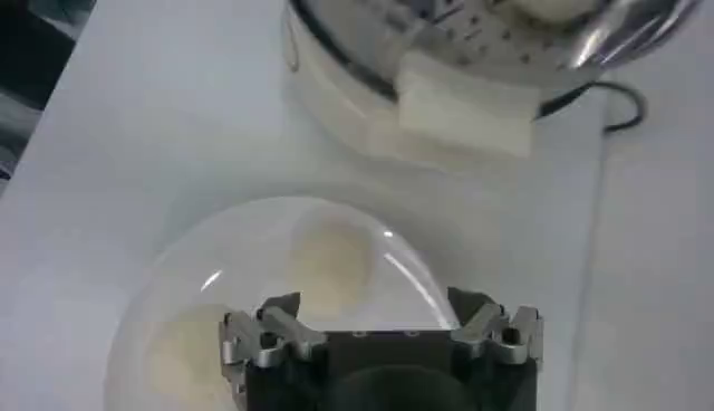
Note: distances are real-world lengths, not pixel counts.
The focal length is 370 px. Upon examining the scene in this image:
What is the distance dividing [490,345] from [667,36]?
0.229 meters

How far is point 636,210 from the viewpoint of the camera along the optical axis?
44.2 cm

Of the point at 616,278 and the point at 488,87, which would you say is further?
the point at 616,278

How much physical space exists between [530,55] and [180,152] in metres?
0.329

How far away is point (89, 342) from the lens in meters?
0.321

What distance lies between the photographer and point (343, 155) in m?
0.390

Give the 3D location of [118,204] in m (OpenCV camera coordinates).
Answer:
(-0.230, -0.006, 0.345)

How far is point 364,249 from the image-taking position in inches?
14.21

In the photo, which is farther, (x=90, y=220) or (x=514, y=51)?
(x=90, y=220)

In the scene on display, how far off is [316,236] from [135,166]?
19.0cm

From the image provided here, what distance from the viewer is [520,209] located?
0.415 m

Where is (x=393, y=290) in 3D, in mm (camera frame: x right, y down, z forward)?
(34, 80, 365)

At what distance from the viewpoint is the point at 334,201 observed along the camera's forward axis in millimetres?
381

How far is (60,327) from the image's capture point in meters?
0.319

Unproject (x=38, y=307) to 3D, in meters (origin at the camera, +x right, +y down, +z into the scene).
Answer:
(-0.285, 0.086, 0.319)

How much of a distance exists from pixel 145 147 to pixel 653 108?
61.4 cm

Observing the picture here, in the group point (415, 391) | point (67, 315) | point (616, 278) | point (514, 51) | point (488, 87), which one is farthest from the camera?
point (616, 278)

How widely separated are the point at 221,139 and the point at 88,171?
0.127 m

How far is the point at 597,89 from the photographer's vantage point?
1.522 feet

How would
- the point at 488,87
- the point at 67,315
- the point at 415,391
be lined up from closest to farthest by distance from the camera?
the point at 415,391
the point at 488,87
the point at 67,315

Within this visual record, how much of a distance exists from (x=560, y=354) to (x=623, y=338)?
8.3cm

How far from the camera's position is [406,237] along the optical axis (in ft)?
1.269
